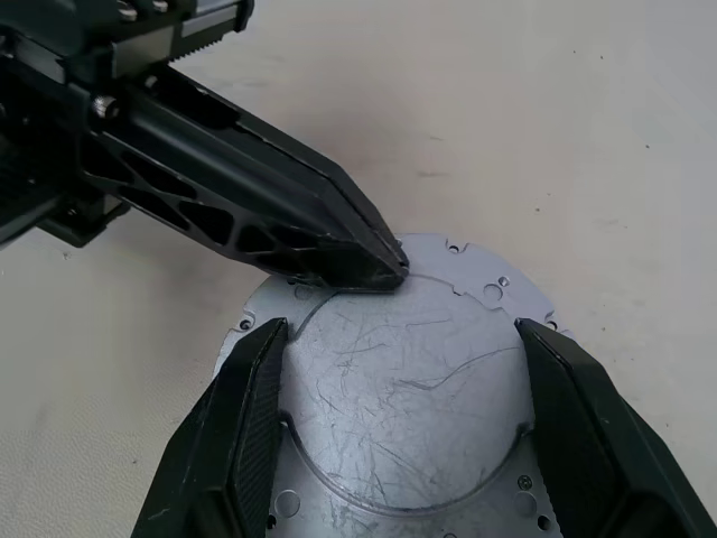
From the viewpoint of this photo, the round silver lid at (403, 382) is 3.8 inches away.
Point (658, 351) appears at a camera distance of 5.5 inches.
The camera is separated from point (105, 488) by 4.4 inches.
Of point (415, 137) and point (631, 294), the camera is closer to point (631, 294).
